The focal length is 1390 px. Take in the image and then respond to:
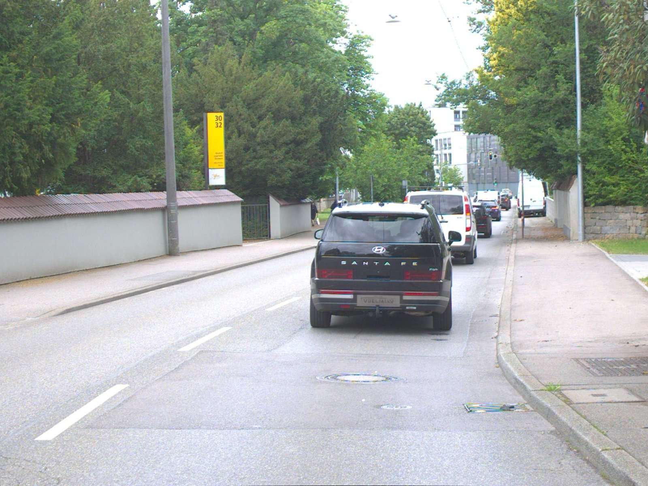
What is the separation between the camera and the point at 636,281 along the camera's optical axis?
26.8 m

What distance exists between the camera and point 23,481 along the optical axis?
838 centimetres

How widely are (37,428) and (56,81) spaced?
21.2 metres

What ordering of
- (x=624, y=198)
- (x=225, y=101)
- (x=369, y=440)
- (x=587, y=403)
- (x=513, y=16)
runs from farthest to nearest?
(x=225, y=101)
(x=513, y=16)
(x=624, y=198)
(x=587, y=403)
(x=369, y=440)

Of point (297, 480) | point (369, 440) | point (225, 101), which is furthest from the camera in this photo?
point (225, 101)

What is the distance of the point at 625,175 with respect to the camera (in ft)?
150

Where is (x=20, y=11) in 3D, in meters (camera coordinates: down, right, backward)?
(-4.96, -6.56, -30.06)

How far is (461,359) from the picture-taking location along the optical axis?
50.8 ft

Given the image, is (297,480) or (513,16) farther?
(513,16)

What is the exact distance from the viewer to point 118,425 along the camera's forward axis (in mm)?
10464

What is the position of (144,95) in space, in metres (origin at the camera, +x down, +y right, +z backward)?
(-4.70, -5.74, -44.59)

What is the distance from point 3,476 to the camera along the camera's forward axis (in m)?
8.50

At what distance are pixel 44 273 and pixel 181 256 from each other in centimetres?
1161

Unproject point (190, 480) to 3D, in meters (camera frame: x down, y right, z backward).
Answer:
(1.43, -0.81, -8.40)

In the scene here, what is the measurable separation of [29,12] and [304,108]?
31.9 m

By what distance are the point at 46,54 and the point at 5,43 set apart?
1.00 meters

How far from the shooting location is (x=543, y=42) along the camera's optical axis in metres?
48.0

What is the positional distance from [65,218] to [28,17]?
4.53 m

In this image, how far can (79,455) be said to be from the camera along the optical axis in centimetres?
934

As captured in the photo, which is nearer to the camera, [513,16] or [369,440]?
[369,440]

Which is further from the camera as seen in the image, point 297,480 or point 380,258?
point 380,258

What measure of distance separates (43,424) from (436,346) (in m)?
7.17

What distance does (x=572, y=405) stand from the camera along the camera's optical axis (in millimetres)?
10730
